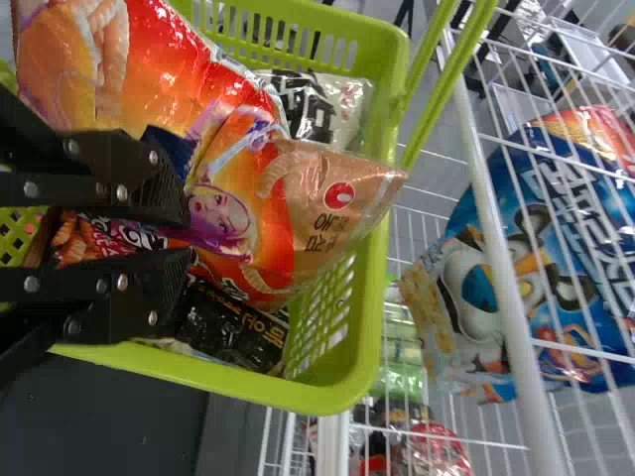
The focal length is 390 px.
### Estimate the camera's range to the spot at pixel (x=545, y=215).
Around 385 millimeters.

### So how far away from us is the spot at pixel (x=614, y=302) in this picture?
Around 325 millimeters.

### Which is farther from the spot the photo was taken from, the spot at pixel (x=604, y=198) or the spot at pixel (x=524, y=131)?
The spot at pixel (x=524, y=131).

